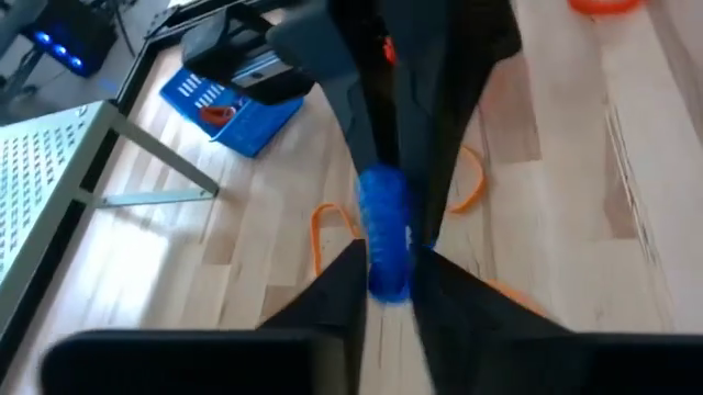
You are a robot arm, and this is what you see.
how far to the blue coil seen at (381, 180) from gripper tips in each direction
I need it in inches. Reply in plain English.
0.1 inches left, 1.0 inches up and 0.1 inches forward in the hand's frame.
